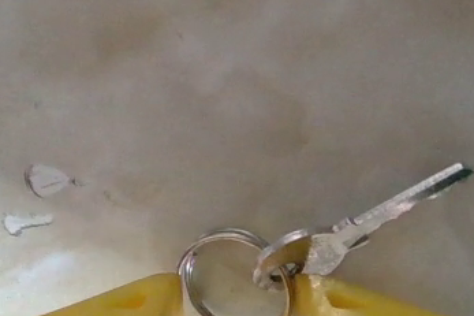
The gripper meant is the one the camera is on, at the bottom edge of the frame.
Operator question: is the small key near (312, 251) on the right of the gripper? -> Yes.
